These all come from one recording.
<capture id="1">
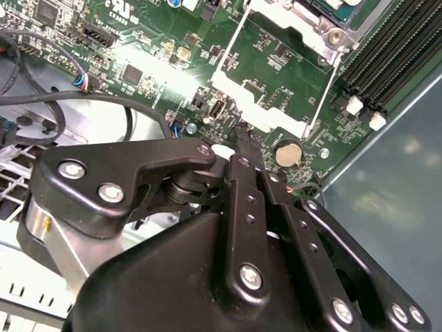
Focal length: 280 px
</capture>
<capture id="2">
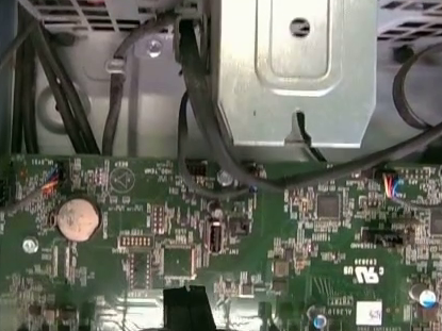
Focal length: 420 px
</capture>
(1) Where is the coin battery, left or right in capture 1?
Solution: right
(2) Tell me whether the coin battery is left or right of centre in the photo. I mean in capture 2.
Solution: left
